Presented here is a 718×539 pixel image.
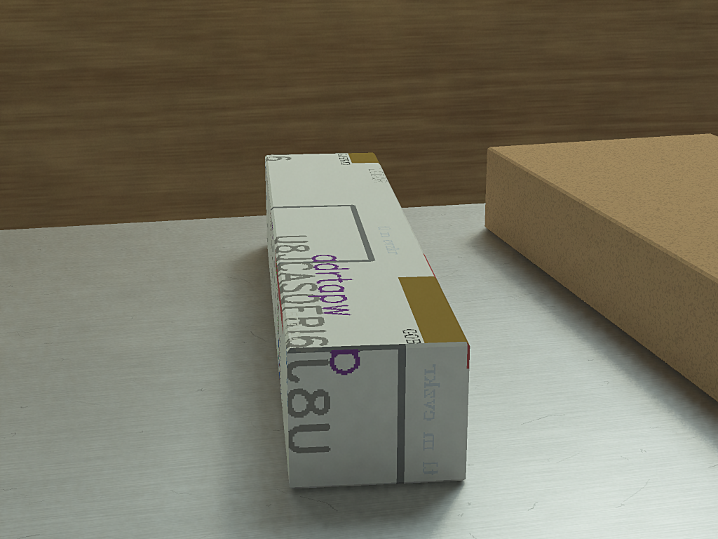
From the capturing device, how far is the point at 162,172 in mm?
754

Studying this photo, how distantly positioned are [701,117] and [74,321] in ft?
1.79

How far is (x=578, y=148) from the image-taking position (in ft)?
1.59

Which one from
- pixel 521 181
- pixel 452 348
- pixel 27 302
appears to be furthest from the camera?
pixel 521 181

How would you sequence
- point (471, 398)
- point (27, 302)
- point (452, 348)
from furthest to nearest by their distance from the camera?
1. point (27, 302)
2. point (471, 398)
3. point (452, 348)

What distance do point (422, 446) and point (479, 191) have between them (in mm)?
527

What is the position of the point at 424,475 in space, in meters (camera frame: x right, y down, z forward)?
(0.016, 0.049, 0.290)

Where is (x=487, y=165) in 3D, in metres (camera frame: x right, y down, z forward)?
(0.052, -0.042, 0.488)

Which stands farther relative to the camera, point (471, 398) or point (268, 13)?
point (268, 13)

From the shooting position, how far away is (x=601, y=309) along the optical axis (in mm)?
399

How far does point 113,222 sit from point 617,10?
34.9 centimetres

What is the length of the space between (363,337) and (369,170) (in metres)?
0.17

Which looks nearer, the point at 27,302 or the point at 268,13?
the point at 27,302

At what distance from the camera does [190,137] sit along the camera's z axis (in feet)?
2.46

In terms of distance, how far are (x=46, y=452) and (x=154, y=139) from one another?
46.1 cm

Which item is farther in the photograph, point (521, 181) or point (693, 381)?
point (521, 181)

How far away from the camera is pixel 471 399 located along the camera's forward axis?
1.105 feet

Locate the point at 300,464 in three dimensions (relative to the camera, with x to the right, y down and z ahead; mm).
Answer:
(-14, 46, 286)

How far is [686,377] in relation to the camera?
34.9 cm

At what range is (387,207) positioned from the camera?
0.39 meters

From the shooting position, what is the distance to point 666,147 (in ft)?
1.59

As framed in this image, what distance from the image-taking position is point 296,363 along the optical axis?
10.92 inches
